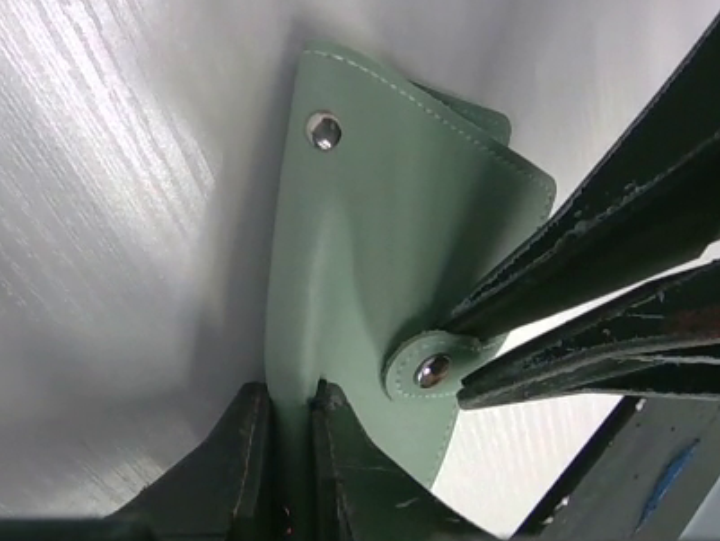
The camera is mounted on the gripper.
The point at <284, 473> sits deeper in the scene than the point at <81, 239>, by 0.02 m.
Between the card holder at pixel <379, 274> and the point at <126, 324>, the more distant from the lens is the card holder at pixel <379, 274>.
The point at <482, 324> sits 0.16 m from the camera.
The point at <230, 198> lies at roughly 0.13 m from the camera.
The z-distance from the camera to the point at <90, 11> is 0.10 m.
